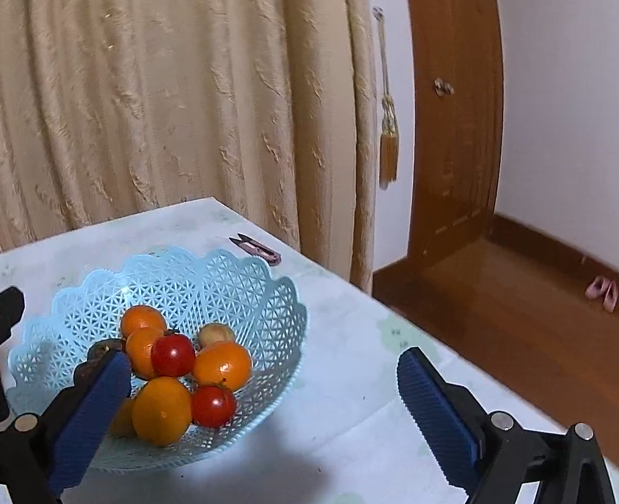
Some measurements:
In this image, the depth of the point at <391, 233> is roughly 143.2 centimeters.
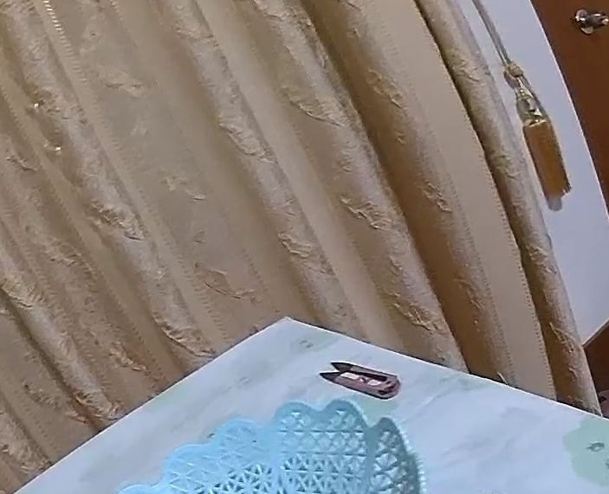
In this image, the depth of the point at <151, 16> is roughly 75.7 centimeters.
